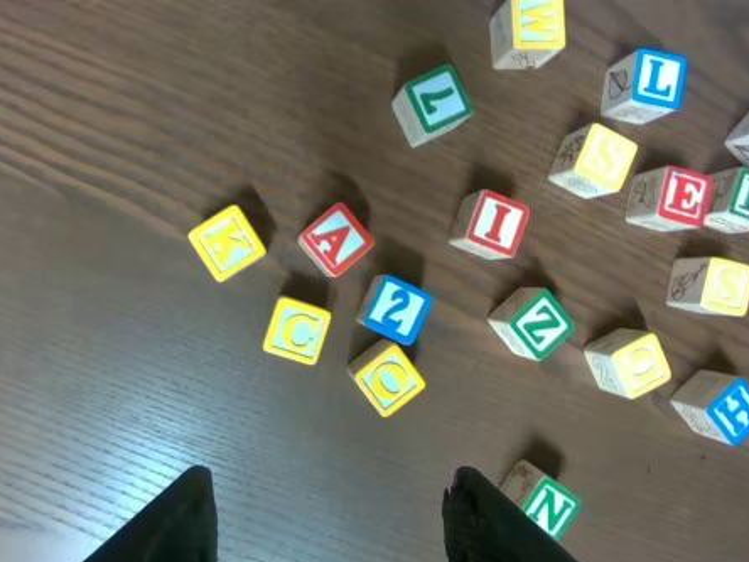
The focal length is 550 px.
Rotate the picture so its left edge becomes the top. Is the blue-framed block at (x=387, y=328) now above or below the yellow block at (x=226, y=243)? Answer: below
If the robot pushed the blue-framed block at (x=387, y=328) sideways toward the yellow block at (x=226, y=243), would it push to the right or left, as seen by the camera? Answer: left
